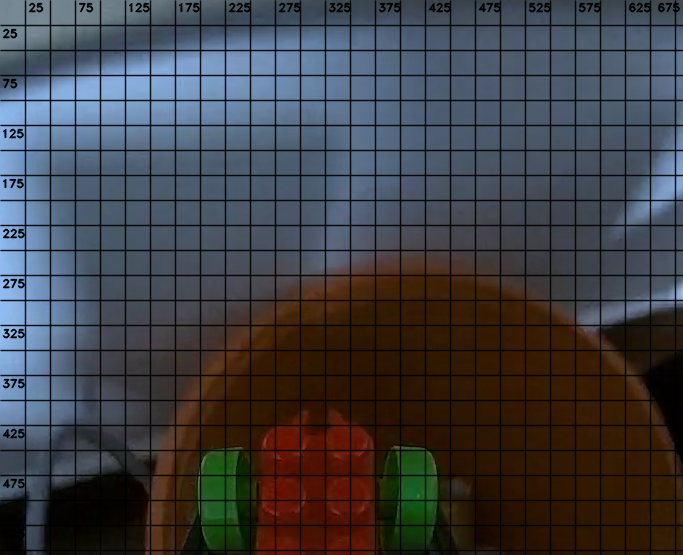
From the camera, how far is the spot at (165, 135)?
roughly 17.5 cm
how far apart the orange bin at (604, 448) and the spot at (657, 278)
roughly 23.2 cm
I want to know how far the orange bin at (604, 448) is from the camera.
roughly 28.7 cm
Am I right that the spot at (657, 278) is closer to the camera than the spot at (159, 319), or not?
no
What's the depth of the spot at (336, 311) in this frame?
roughly 27.9 cm
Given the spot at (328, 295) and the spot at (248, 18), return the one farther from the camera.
the spot at (328, 295)
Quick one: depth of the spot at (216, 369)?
roughly 24.5 cm
